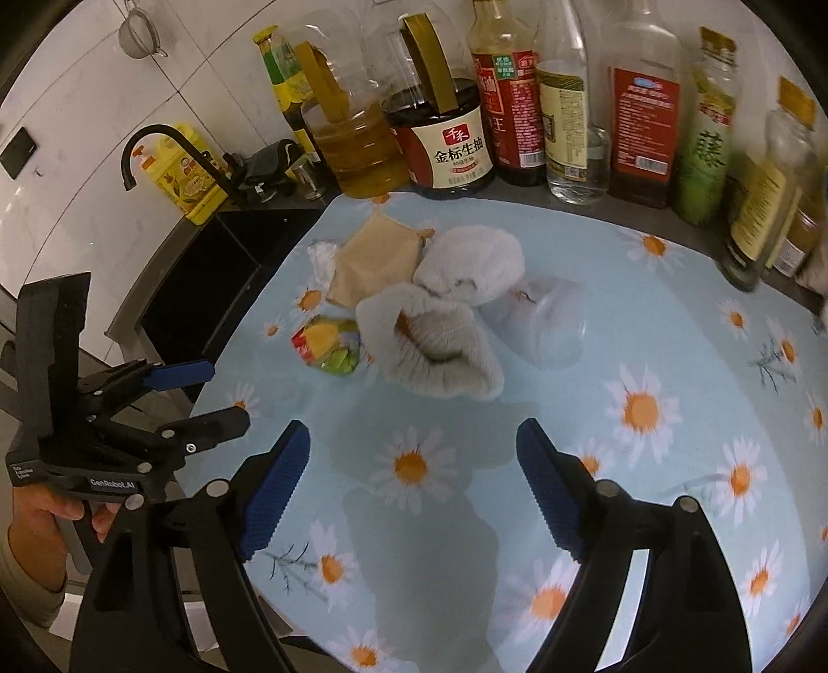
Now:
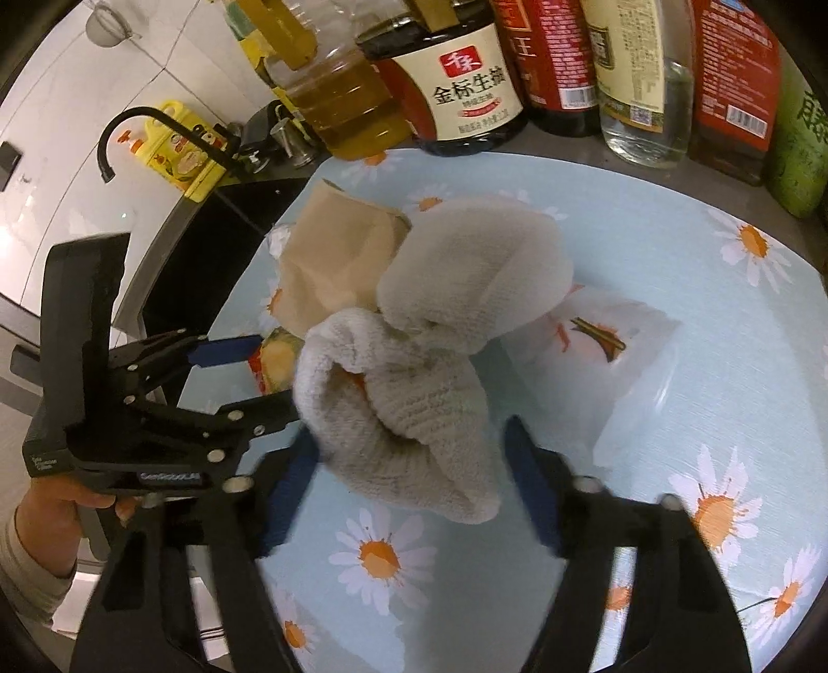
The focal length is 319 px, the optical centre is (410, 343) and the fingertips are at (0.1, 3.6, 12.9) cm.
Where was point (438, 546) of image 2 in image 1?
[456, 446]
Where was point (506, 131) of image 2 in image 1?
[481, 182]
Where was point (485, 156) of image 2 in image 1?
[465, 200]
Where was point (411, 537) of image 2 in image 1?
[434, 443]
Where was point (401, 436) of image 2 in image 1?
[441, 351]
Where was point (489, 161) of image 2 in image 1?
[468, 204]
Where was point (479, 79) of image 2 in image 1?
[466, 147]
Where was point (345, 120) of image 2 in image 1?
[362, 166]
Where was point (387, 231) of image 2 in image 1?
[414, 243]
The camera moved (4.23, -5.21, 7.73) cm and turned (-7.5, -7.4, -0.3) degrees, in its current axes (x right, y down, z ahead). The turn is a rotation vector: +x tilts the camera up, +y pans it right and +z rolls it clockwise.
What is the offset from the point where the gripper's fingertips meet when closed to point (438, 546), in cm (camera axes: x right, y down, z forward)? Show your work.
Match in image 1: (456, 446)
Lens distortion: too large to triangulate
Depth ≈ 12.4 cm
Right of the camera ≈ 1.3 cm
Down from the camera ≈ 9.3 cm
Offset = (right, down, depth) - fingertips = (1.3, 9.3, 12.4) - (0.1, 3.6, 12.9) = (1.2, 5.7, -0.5) cm
Between the fingers? no
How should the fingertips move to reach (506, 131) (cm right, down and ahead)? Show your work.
Match in image 1: (481, 182)
Lens distortion: too large to triangulate
Depth ≈ 18.7 cm
Right of the camera ≈ 7.1 cm
Down from the camera ≈ -15.5 cm
Offset = (right, down, depth) - fingertips = (7.1, -15.5, 18.7) - (0.1, 3.6, 12.9) = (7.0, -19.1, 5.8) cm
Between the fingers? no
